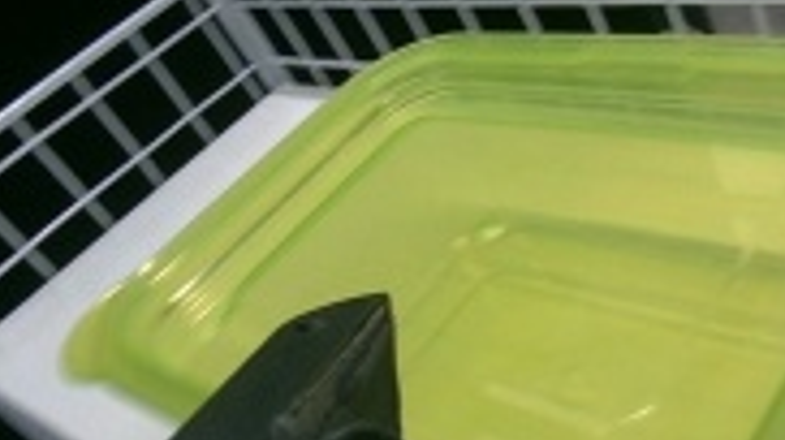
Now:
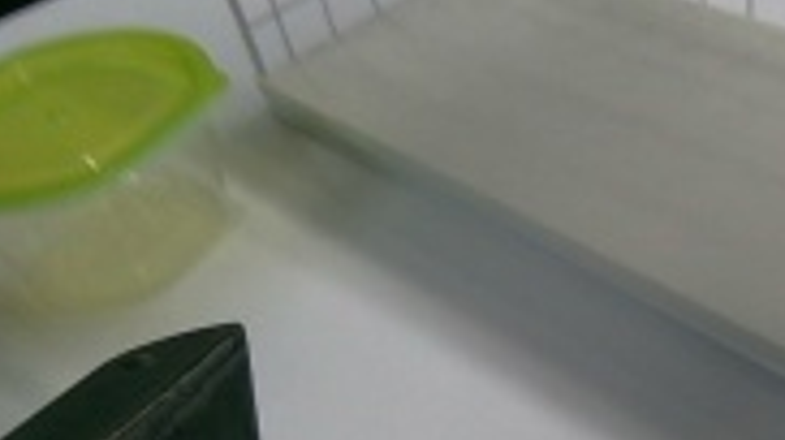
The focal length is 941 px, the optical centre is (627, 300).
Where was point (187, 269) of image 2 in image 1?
out of view
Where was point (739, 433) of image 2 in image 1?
out of view
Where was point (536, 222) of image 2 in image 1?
out of view
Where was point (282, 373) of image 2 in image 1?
out of view
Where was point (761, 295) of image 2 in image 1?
out of view
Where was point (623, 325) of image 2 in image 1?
out of view
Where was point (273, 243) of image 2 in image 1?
out of view
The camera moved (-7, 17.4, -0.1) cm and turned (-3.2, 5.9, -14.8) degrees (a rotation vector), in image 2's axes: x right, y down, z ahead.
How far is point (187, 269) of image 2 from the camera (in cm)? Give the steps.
In image 1: out of view, so can't triangulate
Depth ≈ 34.4 cm
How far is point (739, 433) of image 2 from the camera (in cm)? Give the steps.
In image 1: out of view, so can't triangulate
Depth ≈ 27.3 cm
